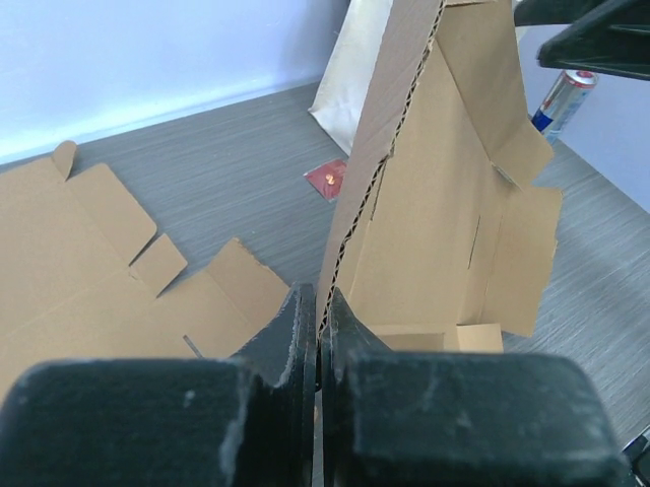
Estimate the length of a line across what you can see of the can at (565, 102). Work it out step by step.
Physical span ~ 5.1 cm
Opposite edges: (550, 91), (576, 110)
Apparent span = sqrt((576 - 550)**2 + (110 - 91)**2) = 32 px
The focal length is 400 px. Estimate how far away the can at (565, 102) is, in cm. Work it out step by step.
Depth = focal length * physical span / apparent span = 400 * 5.1 / 32 = 63.7 cm
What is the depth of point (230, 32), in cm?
62.6
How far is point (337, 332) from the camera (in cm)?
9.7
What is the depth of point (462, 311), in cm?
40.2
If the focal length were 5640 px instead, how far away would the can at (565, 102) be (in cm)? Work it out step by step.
Depth = focal length * physical span / apparent span = 5640 * 5.1 / 32 = 898.9 cm
